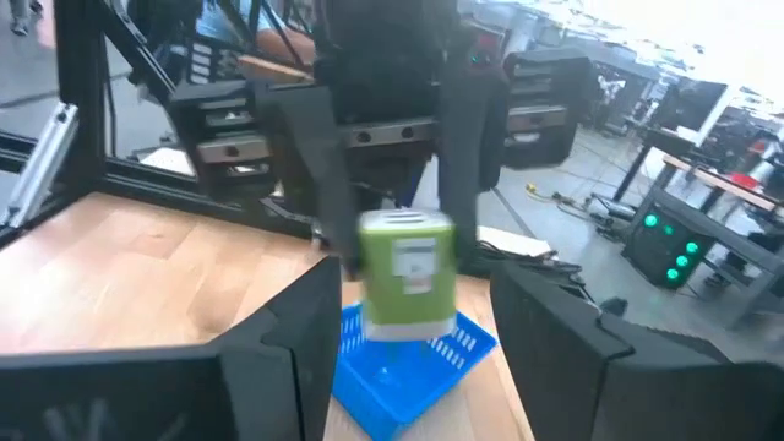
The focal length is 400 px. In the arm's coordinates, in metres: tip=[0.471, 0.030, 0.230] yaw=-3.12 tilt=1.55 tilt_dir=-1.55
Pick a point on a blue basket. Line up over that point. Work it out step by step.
Blue basket: at (396, 377)
Going straight down, the gripper lands: below the picture
Gap right in the picture: about 0.057 m
Gap up in the picture: about 0.209 m
Picture right, in the arm's axes = (cos(yaw), sin(yaw)) = (cos(-3.12), sin(-3.12)) = (-1.000, -0.022)
Picture up, in the arm's axes = (-sin(yaw), cos(yaw)) = (0.022, -1.000)
Move = gap right * picture right + gap up * picture up = 0.057 * (-1.000, -0.022) + 0.209 * (0.022, -1.000) = (-0.052, -0.210) m
Goal = tip + move = (0.471, 0.030) + (-0.052, -0.210) = (0.419, -0.180) m
Length of the move = sqrt((-0.052)^2 + (-0.210)^2) = 0.216 m
Lined up to begin with (within 0.02 m)? 0.216 >= 0.02, so no
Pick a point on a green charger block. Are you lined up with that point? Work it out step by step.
Green charger block: at (407, 237)
Going straight down, the gripper lands: below the picture
Gap right in the picture: about -0.007 m
Gap up in the picture: about 0.020 m
Picture right, in the arm's axes = (cos(yaw), sin(yaw)) = (cos(-3.12), sin(-3.12)) = (-1.000, -0.022)
Picture up, in the arm's axes = (-sin(yaw), cos(yaw)) = (0.022, -1.000)
Move = gap right * picture right + gap up * picture up = -0.007 * (-1.000, -0.022) + 0.020 * (0.022, -1.000) = (0.007, -0.020) m
Goal = tip + move = (0.471, 0.030) + (0.007, -0.020) = (0.478, 0.010) m
Length of the move = sqrt(0.007^2 + (-0.020)^2) = 0.021 m
Lined up (within 0.02 m)? 0.021 >= 0.02, so no
